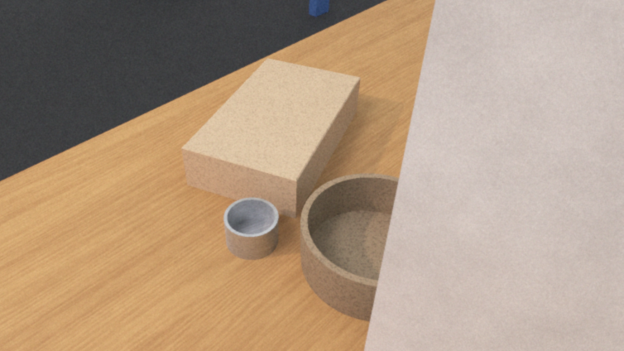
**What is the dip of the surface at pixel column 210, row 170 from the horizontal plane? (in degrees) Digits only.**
90

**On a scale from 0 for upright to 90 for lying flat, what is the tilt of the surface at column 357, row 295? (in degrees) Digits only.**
1

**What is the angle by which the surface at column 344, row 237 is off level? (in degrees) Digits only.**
0

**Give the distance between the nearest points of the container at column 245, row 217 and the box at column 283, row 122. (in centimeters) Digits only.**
1.1

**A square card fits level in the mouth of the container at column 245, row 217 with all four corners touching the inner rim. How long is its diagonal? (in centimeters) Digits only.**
3.0

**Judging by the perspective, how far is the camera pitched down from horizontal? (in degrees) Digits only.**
41

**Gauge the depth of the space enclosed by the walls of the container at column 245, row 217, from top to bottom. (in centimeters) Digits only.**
1.8

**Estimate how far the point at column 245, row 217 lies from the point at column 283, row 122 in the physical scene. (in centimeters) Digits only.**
7.8

